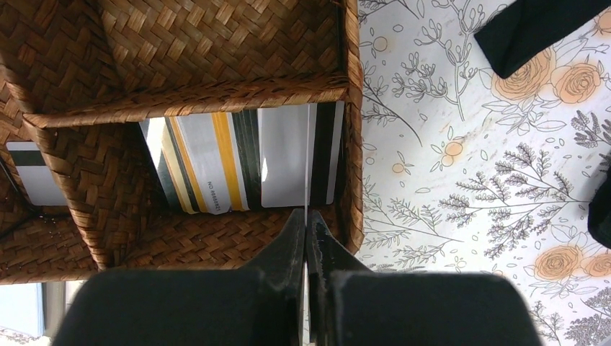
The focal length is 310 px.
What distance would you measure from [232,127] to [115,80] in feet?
0.26

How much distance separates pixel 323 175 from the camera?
221 mm

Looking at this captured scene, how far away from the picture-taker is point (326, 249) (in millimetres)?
92

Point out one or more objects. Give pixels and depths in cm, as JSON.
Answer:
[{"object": "credit cards", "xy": [238, 158], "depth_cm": 21.4}, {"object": "thin pale card", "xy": [308, 158], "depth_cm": 21.5}]

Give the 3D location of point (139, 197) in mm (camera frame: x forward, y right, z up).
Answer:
(216, -118, -14)

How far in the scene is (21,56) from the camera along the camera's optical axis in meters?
0.13

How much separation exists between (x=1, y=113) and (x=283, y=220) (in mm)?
214

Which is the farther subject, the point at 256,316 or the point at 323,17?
the point at 323,17

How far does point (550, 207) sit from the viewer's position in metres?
0.25

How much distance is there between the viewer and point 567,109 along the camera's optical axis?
215mm

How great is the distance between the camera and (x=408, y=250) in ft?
0.89

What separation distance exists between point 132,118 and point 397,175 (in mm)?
179

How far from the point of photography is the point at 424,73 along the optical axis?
0.674 feet

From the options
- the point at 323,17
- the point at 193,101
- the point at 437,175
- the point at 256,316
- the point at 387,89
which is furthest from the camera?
the point at 437,175

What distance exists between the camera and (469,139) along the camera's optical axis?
22.5 centimetres

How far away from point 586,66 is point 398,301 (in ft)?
0.85

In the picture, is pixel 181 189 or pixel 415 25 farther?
pixel 181 189

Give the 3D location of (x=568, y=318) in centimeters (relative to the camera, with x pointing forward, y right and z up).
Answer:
(30.5, 25.7, -14.0)
